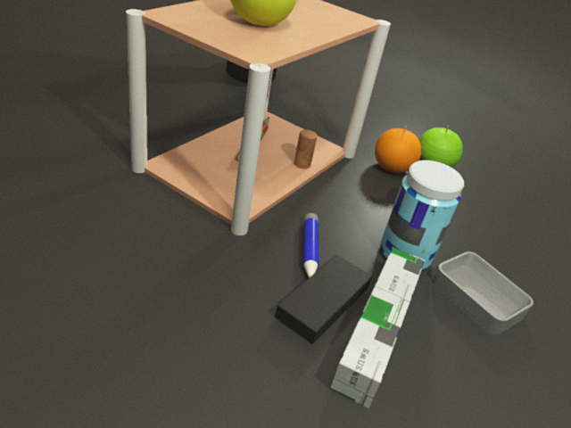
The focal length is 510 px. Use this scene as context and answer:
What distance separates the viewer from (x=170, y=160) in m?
0.738

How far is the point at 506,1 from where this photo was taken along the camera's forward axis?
6.428ft

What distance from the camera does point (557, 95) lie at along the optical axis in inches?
47.99

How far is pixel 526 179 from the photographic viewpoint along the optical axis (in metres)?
0.870

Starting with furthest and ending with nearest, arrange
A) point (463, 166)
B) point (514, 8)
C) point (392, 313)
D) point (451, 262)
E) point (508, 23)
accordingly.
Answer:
point (514, 8), point (508, 23), point (463, 166), point (451, 262), point (392, 313)

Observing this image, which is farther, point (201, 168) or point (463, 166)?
point (463, 166)

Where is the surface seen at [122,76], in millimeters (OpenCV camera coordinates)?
(-301, -255, 945)

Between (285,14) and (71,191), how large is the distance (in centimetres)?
34.9

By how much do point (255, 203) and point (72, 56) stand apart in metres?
0.550

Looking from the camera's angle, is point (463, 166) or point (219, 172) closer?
point (219, 172)

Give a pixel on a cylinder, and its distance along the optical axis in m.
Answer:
[305, 149], 0.752 m

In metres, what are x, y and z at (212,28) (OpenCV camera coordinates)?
(-0.083, -0.213, 0.587)

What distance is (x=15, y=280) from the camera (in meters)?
0.531

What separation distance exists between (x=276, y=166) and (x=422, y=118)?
15.14 inches

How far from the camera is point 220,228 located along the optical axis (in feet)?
2.121

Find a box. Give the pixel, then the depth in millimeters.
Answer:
[323, 298], 550 millimeters

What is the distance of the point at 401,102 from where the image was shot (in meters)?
1.045

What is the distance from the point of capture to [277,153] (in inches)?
31.41

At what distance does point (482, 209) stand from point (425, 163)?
0.733 feet

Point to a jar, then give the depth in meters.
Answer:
[423,210], 0.579 meters
